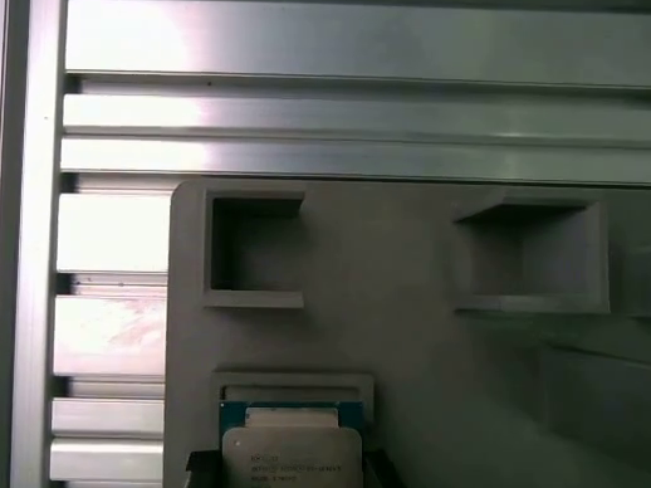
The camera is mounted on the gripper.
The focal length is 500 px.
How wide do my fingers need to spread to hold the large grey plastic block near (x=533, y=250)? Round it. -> approximately 5 cm
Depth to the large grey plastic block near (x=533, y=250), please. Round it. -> approximately 18 cm
